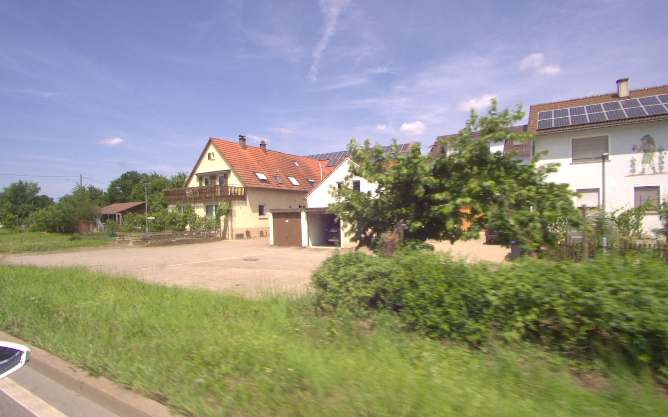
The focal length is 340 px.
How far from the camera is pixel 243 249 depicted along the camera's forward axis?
2181 cm

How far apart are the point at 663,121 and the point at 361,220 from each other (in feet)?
65.0

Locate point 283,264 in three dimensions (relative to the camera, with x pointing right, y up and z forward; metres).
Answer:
(-2.26, -2.45, 15.47)

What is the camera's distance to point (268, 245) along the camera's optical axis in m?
25.7

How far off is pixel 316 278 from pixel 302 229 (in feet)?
36.5

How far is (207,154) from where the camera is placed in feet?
112

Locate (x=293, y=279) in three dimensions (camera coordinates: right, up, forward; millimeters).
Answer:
(-1355, -2271, 11428)

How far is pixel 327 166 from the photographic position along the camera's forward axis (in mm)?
46873

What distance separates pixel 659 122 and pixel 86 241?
118 ft

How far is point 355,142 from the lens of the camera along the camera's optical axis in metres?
7.06

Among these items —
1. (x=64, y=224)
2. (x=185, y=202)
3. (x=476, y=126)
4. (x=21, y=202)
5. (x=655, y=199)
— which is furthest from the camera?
(x=21, y=202)

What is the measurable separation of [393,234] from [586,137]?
744 inches

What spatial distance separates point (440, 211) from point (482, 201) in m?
0.73

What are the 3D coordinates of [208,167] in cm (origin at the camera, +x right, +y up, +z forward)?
(-1255, 393, 3426)

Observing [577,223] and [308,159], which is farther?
[308,159]

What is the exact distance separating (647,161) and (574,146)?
3333 mm

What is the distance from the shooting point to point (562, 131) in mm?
19685

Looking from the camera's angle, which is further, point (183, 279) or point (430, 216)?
point (183, 279)

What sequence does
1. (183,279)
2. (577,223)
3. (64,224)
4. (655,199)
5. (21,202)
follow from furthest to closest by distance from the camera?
1. (21,202)
2. (64,224)
3. (655,199)
4. (183,279)
5. (577,223)

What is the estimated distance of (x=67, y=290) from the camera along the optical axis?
6195 mm

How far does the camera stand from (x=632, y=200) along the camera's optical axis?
60.2 ft

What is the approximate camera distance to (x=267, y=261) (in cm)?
1668

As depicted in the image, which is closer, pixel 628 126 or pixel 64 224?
pixel 628 126
